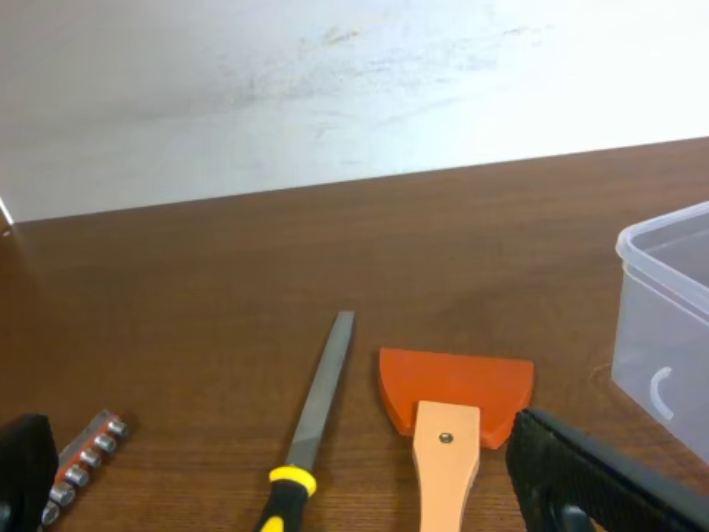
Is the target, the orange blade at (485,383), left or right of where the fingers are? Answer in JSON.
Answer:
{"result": "right"}
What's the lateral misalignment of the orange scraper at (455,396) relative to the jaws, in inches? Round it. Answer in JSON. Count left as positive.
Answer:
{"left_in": -4}
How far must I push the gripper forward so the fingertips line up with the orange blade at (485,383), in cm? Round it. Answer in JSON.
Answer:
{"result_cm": 16}
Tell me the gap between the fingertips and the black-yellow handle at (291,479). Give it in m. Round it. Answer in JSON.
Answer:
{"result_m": 0.18}
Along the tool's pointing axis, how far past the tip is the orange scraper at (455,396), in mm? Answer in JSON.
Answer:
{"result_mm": 157}
